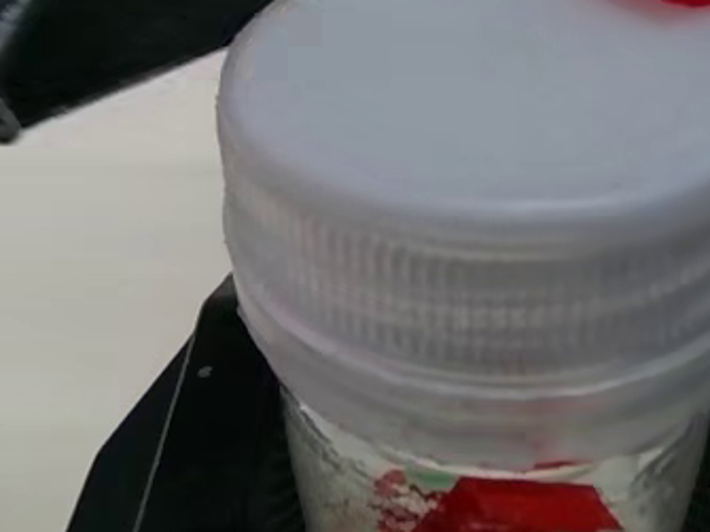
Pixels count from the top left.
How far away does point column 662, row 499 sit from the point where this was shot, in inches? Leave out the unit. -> 2.5
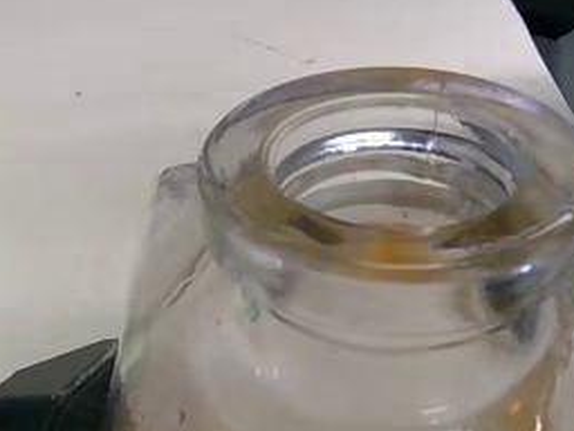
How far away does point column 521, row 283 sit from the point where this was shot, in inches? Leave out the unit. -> 3.2
